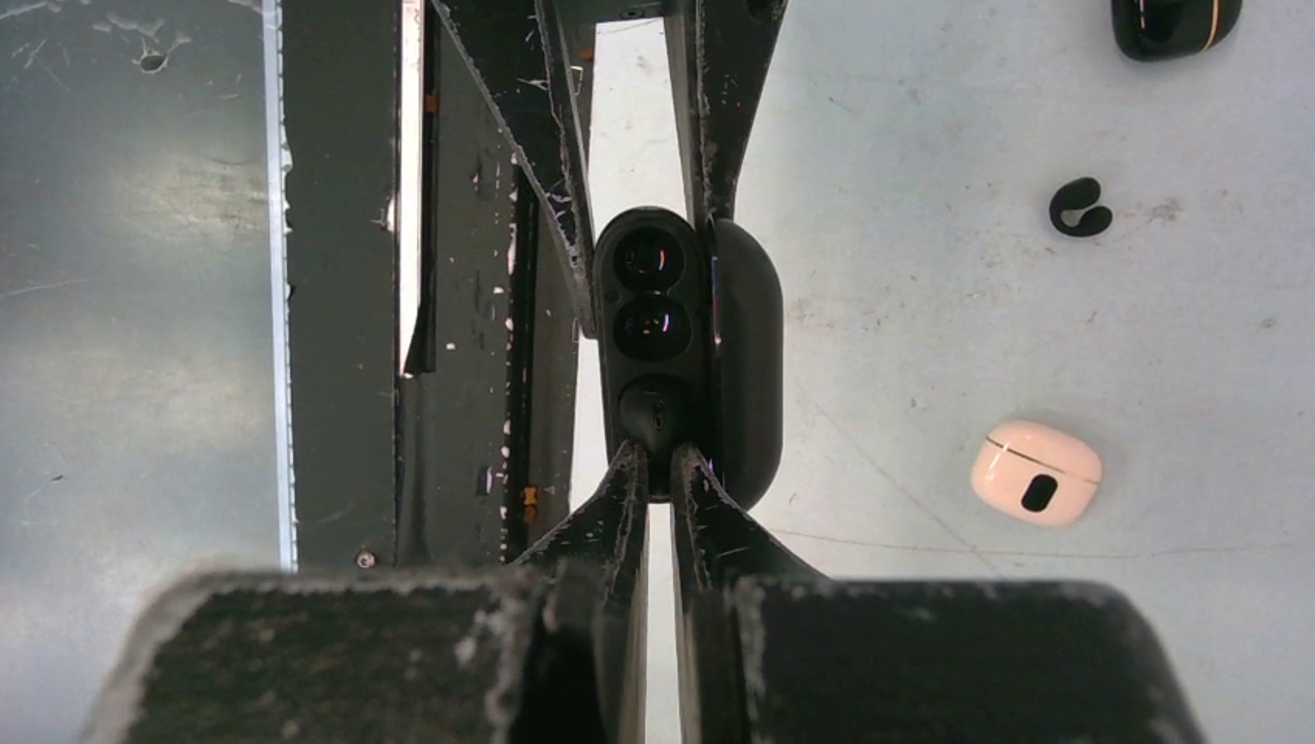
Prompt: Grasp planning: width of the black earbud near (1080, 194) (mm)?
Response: roughly 22 millimetres

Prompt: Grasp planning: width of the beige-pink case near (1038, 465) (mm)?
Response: roughly 52 millimetres

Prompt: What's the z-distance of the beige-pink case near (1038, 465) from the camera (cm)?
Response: roughly 30.2 centimetres

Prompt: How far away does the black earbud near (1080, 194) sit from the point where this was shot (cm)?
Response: roughly 29.3 centimetres

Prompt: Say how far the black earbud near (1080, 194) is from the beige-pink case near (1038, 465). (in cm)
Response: roughly 12.2 centimetres

